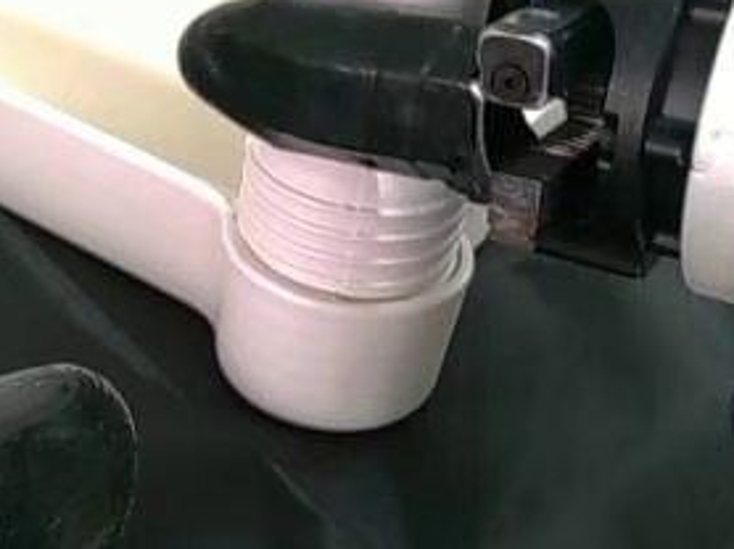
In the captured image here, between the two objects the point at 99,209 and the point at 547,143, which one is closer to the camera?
the point at 547,143

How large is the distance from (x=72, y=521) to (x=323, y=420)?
4.94 inches

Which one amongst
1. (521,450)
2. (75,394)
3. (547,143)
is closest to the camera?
(75,394)

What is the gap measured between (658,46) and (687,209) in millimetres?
24

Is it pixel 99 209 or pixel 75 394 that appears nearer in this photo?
pixel 75 394

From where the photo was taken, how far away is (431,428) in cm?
22.3

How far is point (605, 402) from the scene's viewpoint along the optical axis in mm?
244

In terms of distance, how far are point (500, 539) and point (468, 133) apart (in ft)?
0.269

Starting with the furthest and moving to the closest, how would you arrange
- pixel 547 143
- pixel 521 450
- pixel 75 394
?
pixel 521 450
pixel 547 143
pixel 75 394

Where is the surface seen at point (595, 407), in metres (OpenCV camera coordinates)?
(0.051, 0.030, 0.241)

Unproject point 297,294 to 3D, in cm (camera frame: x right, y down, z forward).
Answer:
(-1.3, 0.4, 20.3)

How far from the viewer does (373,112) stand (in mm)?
170

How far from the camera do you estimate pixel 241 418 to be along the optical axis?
0.214 m

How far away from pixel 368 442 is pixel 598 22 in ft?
0.319

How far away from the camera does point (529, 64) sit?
0.151 metres

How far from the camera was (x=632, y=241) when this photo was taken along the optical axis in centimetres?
17.2

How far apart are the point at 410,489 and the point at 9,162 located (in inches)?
4.86

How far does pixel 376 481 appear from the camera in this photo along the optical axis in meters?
0.206

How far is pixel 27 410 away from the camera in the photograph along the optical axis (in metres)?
0.083

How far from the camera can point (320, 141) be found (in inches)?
7.02

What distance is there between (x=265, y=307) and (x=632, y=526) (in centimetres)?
8.7

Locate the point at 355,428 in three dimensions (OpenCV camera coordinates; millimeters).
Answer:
(-3, 31, 216)
